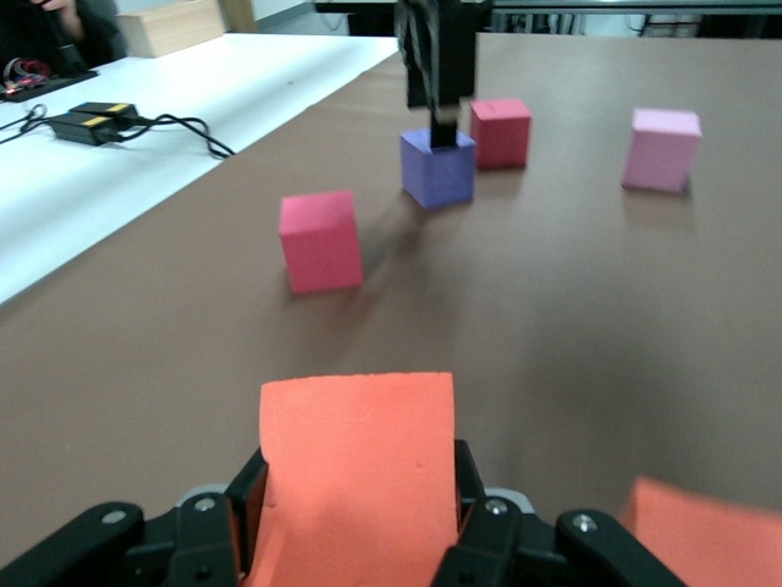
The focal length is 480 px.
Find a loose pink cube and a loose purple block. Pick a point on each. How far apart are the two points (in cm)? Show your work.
Loose pink cube: pixel (661, 149), depth ≈ 47.0 cm
Loose purple block: pixel (439, 168), depth ≈ 46.8 cm
Difference in the image plane ≈ 22.4 cm
Depth difference = 47.0 − 46.8 = 0.2 cm
Distance = √(difference in the image plane² + depth difference²) = √(22.4² + 0.2²) = 22.4 cm
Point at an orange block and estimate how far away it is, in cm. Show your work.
Pixel: (357, 471)
Edges: (266, 479), (453, 479)
Span in pixels = 453 − 266 = 187 px
True span ≈ 5.1 cm
Distance from the camera = focal length × true span / span in pixels = 480 × 5.1 / 187 = 13.1 cm
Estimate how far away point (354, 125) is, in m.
0.697
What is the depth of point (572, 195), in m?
0.500
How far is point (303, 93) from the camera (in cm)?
85.2
